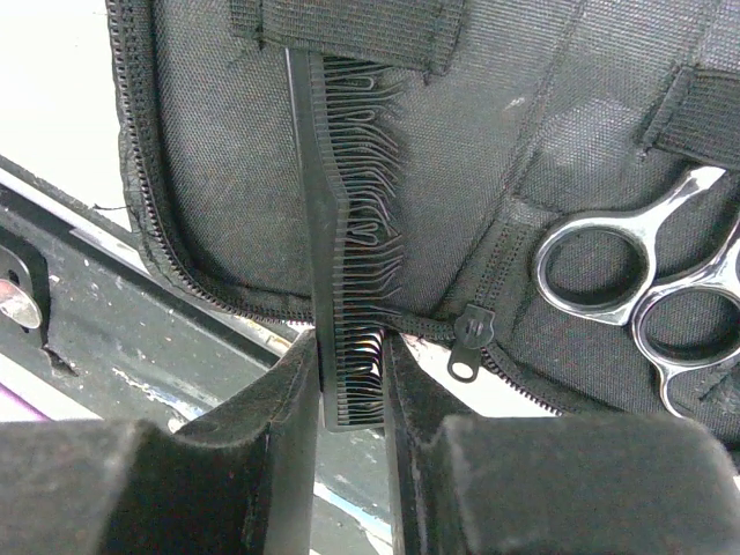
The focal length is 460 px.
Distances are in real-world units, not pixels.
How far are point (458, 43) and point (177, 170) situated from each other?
85 mm

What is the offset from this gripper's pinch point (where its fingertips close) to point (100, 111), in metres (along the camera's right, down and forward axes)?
(-0.087, -0.077, 0.003)

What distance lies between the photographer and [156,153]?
0.425 feet

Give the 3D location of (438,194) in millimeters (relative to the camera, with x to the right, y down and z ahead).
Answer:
(17, -23, 121)

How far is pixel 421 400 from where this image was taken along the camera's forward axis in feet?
0.28

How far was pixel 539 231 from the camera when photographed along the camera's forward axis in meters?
0.12

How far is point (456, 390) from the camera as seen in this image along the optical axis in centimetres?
15.8

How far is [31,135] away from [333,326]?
142mm

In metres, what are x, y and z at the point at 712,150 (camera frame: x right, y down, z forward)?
(0.072, -0.027, 0.095)

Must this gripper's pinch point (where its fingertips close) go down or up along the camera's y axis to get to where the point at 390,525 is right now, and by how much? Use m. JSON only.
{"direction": "down", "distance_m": 0.101}

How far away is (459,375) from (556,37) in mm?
102

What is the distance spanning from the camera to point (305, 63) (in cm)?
10.5

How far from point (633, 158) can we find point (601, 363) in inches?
2.29

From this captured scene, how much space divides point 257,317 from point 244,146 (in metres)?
0.06

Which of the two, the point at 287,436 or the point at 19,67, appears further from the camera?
the point at 19,67

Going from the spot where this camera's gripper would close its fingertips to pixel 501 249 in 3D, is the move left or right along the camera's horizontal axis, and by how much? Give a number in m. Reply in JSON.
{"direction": "right", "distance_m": 0.040}

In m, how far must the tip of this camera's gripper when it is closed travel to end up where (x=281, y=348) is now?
0.06

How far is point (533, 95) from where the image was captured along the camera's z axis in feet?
0.33

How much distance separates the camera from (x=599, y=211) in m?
0.11

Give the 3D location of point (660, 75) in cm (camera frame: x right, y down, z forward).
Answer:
(5.9, -4.2, 9.2)

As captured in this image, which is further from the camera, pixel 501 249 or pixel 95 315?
pixel 95 315

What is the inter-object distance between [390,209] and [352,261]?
0.02 meters

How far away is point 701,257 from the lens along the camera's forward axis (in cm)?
10.6

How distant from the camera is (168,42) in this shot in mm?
115

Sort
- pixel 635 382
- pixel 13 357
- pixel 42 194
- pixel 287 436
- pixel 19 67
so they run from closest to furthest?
1. pixel 287 436
2. pixel 635 382
3. pixel 19 67
4. pixel 42 194
5. pixel 13 357

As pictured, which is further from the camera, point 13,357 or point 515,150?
point 13,357

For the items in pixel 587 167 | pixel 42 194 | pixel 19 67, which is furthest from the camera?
pixel 42 194
